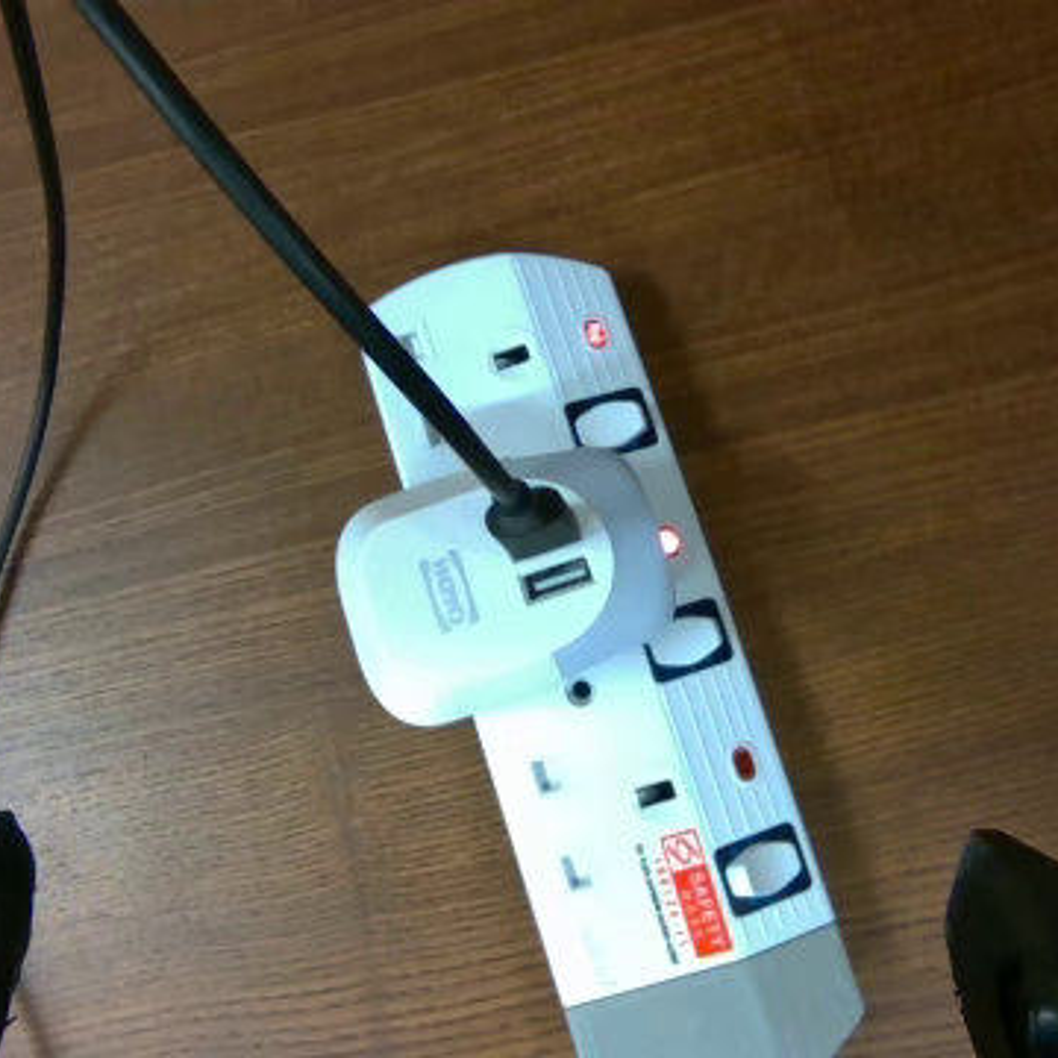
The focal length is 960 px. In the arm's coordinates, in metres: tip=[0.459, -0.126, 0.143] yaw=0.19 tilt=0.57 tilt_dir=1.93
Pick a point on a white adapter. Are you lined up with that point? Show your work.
White adapter: pixel (483, 630)
Going straight down, the gripper lands at: (551, 753)
Offset right in the picture ≈ -0.012 m
Offset up in the picture ≈ 0.027 m
Picture right, in the arm's axes = (cos(yaw), sin(yaw)) = (cos(0.19), sin(0.19)) = (0.982, 0.189)
Picture up, in the arm's axes = (-sin(yaw), cos(yaw)) = (-0.189, 0.982)
Move = offset right × picture right + offset up × picture up = -0.012 × (0.982, 0.189) + 0.027 × (-0.189, 0.982) = (-0.017, 0.024) m
Target = tip + move = (0.459, -0.126) + (-0.017, 0.024) = (0.442, -0.102) m
Distance to move = √((-0.017)² + 0.024²) = 0.029 m
Lined up (within 0.02 m)? 0.029 ≥ 0.02, so no
